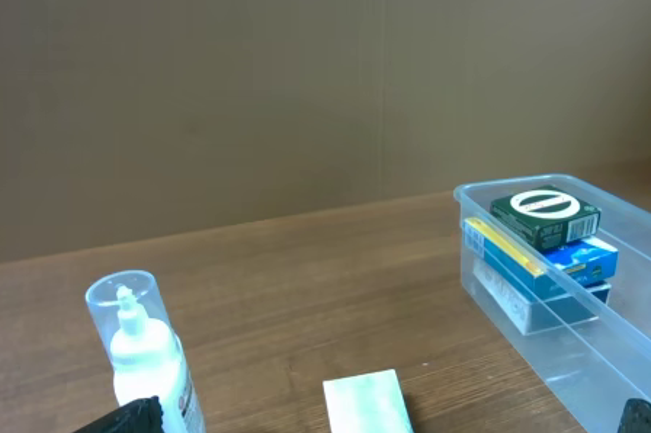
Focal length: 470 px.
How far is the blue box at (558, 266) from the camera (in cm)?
37.9
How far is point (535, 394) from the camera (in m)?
0.34
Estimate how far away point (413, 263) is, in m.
0.51
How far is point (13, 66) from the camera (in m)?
0.44
